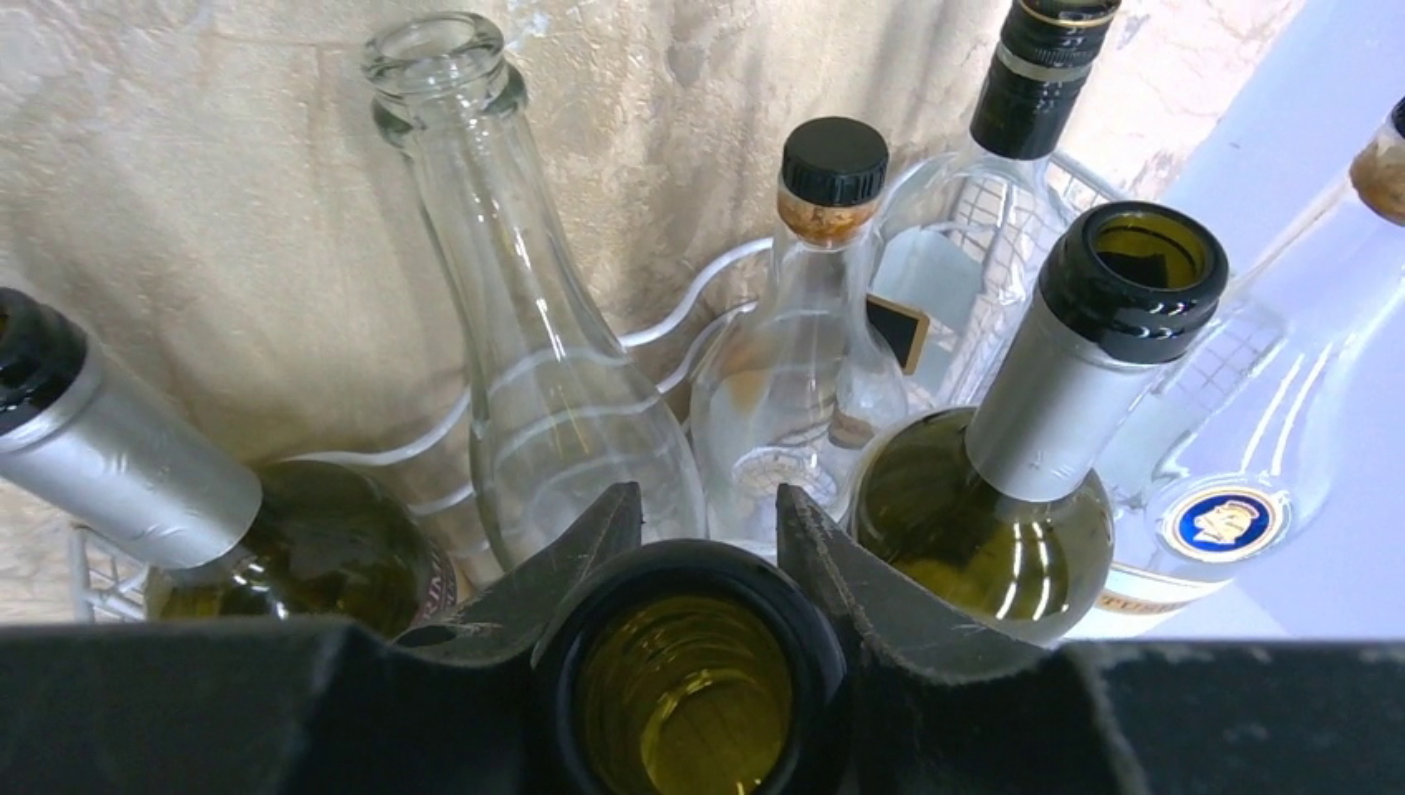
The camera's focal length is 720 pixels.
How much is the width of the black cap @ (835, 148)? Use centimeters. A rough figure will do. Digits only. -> 3
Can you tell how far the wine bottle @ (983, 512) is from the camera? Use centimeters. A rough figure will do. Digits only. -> 18
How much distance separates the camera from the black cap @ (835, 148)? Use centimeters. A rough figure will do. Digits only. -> 19
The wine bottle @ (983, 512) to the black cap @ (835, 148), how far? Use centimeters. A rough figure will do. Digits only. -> 10
